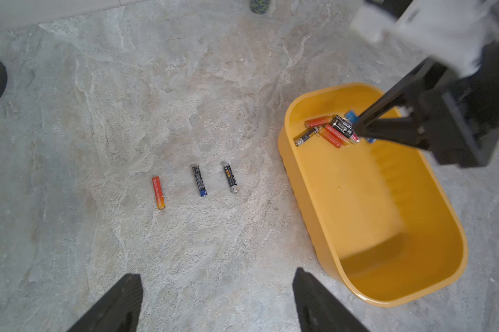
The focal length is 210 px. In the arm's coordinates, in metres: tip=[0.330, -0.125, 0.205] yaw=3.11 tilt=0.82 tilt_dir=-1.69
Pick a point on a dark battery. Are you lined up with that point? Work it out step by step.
Dark battery: pixel (194, 169)
Spot straight below the gripper: (208, 251)
Error right in the picture ~ -0.020 m
Error up in the picture ~ 0.101 m
Picture right, in the arm's axes = (cos(yaw), sin(yaw)) = (cos(3.11), sin(3.11)) = (-1.000, 0.032)
Picture up, in the arm's axes = (-sin(yaw), cos(yaw)) = (-0.032, -1.000)
Move = error right * picture right + error up * picture up = -0.020 * (-1.000, 0.032) + 0.101 * (-0.032, -1.000) = (0.017, -0.102) m
Goal = tip + move = (0.330, -0.125) + (0.017, -0.102) = (0.347, -0.227) m
Distance to move = sqrt(0.017**2 + (-0.102)**2) = 0.103 m
Lined up (within 0.02 m)? 0.103 >= 0.02, so no
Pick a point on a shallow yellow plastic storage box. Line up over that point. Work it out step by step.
Shallow yellow plastic storage box: pixel (383, 224)
Spot straight below the gripper: (208, 251)
Error right in the picture ~ 0.249 m
Error up in the picture ~ 0.031 m
Picture right, in the arm's axes = (cos(yaw), sin(yaw)) = (cos(3.11), sin(3.11)) = (-1.000, 0.032)
Picture up, in the arm's axes = (-sin(yaw), cos(yaw)) = (-0.032, -1.000)
Move = error right * picture right + error up * picture up = 0.249 * (-1.000, 0.032) + 0.031 * (-0.032, -1.000) = (-0.250, -0.023) m
Goal = tip + move = (0.330, -0.125) + (-0.250, -0.023) = (0.080, -0.148) m
Distance to move = sqrt((-0.250)**2 + (-0.023)**2) = 0.251 m
Lined up before the move (within 0.02 m)? 0.251 >= 0.02, so no
